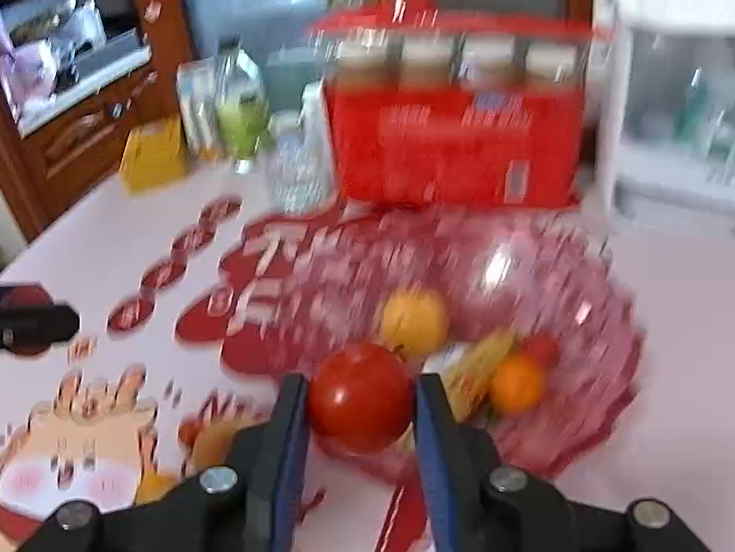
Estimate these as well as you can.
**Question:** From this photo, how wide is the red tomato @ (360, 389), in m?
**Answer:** approx. 0.026 m

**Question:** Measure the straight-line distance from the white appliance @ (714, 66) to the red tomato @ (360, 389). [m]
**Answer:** approx. 0.482 m

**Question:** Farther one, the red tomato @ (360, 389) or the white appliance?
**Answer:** the white appliance

